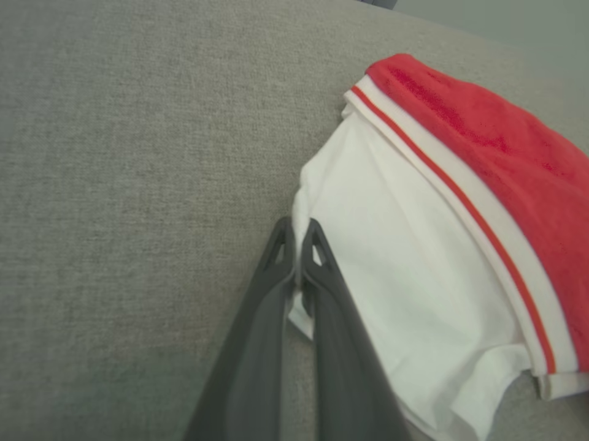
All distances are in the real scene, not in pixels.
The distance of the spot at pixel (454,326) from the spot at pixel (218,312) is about 0.097 m.
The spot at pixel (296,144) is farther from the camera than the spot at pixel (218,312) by 0.040 m.
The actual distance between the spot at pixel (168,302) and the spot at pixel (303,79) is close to 0.135 m.
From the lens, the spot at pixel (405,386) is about 0.113 m away.
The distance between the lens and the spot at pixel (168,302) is 0.101 m.
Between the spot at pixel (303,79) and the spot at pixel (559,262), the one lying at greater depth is the spot at pixel (303,79).
